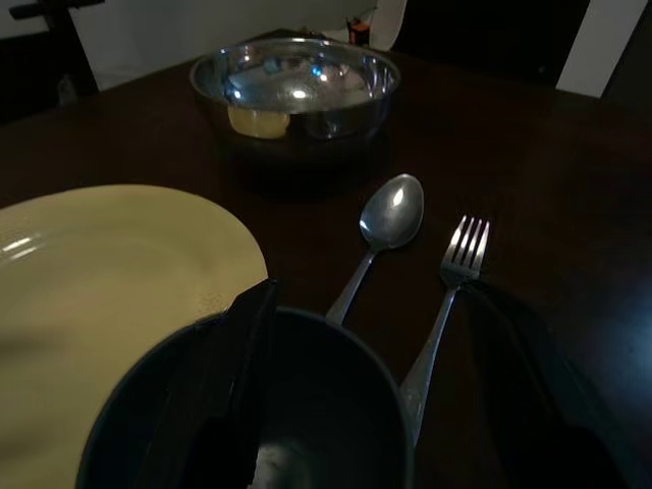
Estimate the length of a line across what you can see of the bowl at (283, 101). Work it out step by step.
Real size ≈ 13.5 cm
Edge pixels: (197, 101), (389, 101)
Size in pixels = 389 − 197 = 192 px
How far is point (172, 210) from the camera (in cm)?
27.2
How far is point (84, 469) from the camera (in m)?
0.11
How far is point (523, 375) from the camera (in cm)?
7.4
